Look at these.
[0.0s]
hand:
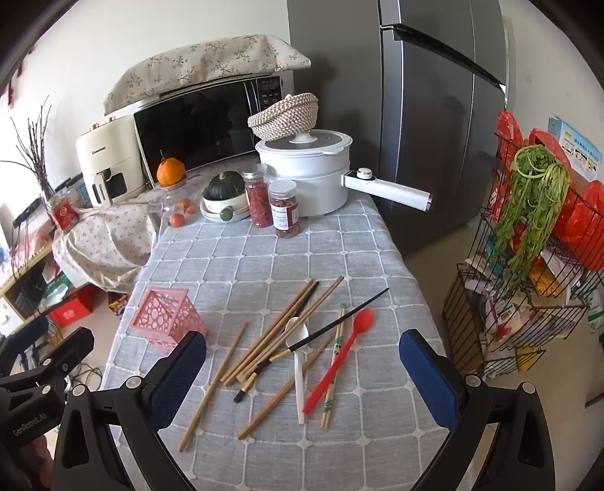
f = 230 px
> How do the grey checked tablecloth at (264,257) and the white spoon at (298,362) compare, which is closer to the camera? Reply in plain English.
Measured from the camera, the closer of the grey checked tablecloth at (264,257) and the white spoon at (298,362) is the white spoon.
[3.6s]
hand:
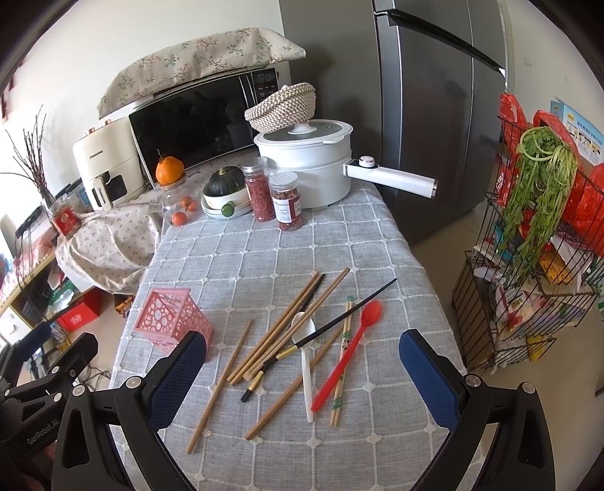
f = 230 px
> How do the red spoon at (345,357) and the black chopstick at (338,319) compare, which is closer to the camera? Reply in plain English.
Looking at the red spoon at (345,357) and the black chopstick at (338,319), the camera sits closer to the red spoon.
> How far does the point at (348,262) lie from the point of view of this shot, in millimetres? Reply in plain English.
Measured from the camera, the point at (348,262) is 420 mm away.
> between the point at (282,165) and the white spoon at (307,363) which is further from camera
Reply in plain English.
As for the point at (282,165) and the white spoon at (307,363), the farther away is the point at (282,165).
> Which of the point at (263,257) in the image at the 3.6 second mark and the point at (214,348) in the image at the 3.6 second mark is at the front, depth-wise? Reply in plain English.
The point at (263,257) in the image at the 3.6 second mark and the point at (214,348) in the image at the 3.6 second mark differ in depth, and the closer of them is the point at (214,348) in the image at the 3.6 second mark.
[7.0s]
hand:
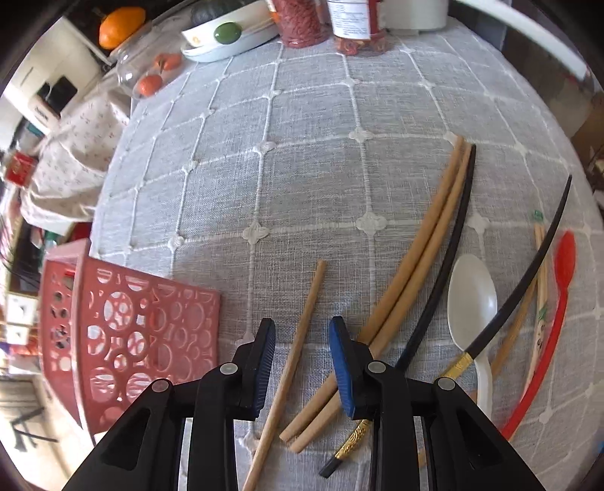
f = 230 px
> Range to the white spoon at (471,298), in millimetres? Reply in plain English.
The depth of the white spoon at (471,298) is 105 mm.
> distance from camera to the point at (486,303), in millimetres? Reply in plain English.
The point at (486,303) appears at a camera distance of 101 mm.
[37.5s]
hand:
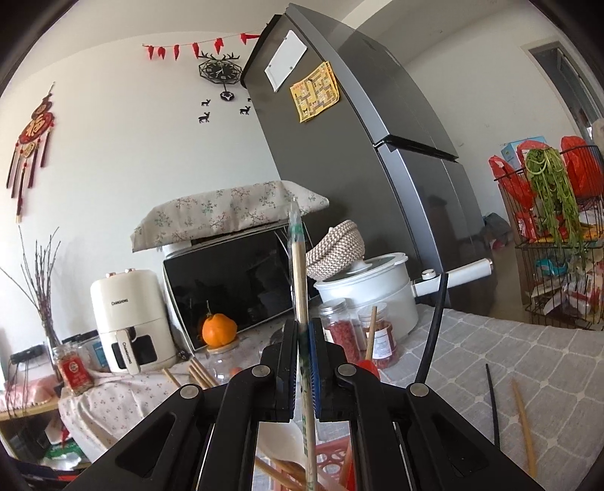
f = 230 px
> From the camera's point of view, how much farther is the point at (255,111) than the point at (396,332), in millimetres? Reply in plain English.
Along the depth axis, the point at (255,111) lies beyond the point at (396,332) by 638 mm.
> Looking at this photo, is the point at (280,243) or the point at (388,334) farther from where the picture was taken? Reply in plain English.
Of the two, the point at (280,243) and the point at (388,334), the farther is the point at (280,243).
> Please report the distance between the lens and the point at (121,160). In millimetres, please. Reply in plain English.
From where the picture was taken, the point at (121,160) is about 708 mm away.
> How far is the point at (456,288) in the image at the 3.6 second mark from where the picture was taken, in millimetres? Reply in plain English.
The camera depth at the point at (456,288) in the image at the 3.6 second mark is 601 mm.
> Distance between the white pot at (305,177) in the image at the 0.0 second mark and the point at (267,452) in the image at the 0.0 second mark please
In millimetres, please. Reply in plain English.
The white pot at (305,177) in the image at the 0.0 second mark and the point at (267,452) in the image at the 0.0 second mark are 493 mm apart.
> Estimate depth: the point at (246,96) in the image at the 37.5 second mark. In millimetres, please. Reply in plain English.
Relative to the camera, the point at (246,96) in the image at the 37.5 second mark sits at a depth of 1084 mm.
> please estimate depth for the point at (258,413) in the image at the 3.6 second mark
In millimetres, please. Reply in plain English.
In camera coordinates, the point at (258,413) in the image at the 3.6 second mark has a depth of 253 mm.
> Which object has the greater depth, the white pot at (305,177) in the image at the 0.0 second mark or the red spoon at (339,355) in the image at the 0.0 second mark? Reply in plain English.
In terms of distance to the camera, between the white pot at (305,177) in the image at the 0.0 second mark and the red spoon at (339,355) in the image at the 0.0 second mark the larger belongs to the white pot.
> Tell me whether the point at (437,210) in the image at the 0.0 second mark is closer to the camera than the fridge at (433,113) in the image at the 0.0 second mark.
Nope
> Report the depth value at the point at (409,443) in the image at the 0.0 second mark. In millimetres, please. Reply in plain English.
The point at (409,443) in the image at the 0.0 second mark appears at a camera distance of 201 mm.
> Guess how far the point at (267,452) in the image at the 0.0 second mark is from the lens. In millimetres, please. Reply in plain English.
The range from the camera to the point at (267,452) in the image at the 0.0 second mark is 214 mm.
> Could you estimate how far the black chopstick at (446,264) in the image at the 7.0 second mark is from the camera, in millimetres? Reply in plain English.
Along the camera's viewing axis, the black chopstick at (446,264) in the image at the 7.0 second mark is 111 mm out.
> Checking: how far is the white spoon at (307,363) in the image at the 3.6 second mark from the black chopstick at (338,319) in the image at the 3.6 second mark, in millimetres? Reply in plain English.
As the crow flies, the white spoon at (307,363) in the image at the 3.6 second mark to the black chopstick at (338,319) in the image at the 3.6 second mark is 80 mm.
